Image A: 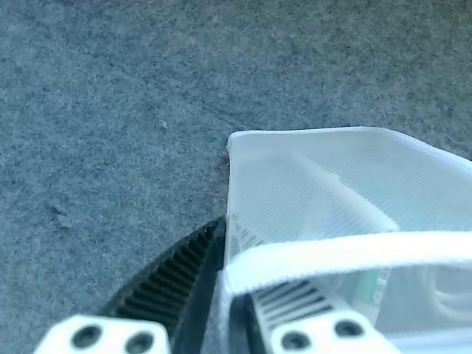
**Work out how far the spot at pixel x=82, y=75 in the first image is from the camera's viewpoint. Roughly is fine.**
0.28 m.

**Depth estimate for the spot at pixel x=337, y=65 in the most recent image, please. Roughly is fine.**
0.28 m.

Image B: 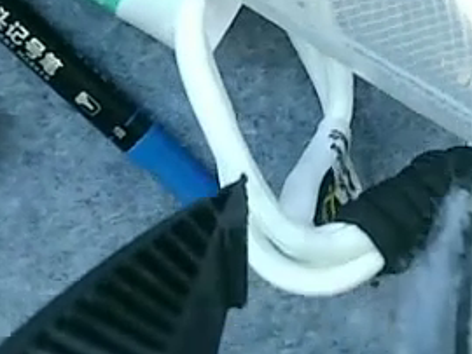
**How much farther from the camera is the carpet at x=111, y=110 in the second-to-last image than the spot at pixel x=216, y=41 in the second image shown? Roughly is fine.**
0.11 m.

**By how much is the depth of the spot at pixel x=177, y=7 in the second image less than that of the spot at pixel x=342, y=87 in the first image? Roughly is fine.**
0.12 m.

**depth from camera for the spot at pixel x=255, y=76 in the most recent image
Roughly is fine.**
0.18 m.

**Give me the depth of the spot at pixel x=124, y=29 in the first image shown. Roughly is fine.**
0.29 m.

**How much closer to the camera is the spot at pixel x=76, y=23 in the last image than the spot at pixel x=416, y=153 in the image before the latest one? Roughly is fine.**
0.08 m.

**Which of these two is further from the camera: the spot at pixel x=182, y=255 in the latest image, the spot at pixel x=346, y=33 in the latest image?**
The spot at pixel x=346, y=33 in the latest image.

